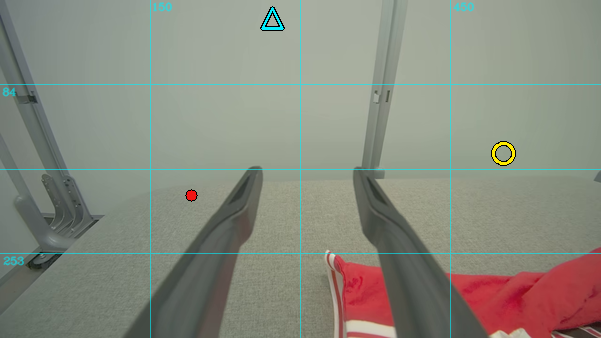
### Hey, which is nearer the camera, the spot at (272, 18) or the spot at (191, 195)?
the spot at (191, 195)

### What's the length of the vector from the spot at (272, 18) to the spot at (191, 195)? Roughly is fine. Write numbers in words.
four hundred eighty-four millimetres

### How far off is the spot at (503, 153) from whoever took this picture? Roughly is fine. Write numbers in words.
eight hundred five millimetres

